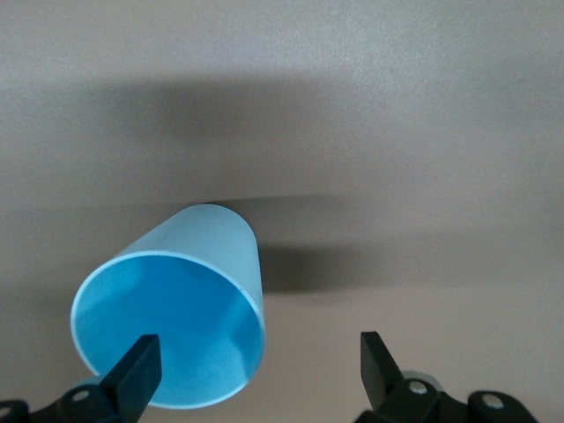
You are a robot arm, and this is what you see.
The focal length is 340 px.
| distance from camera to point (x=143, y=223) | 21 cm |
| point (x=124, y=300) depth | 17 cm |
| sky-blue cup pixel | (x=176, y=321) |
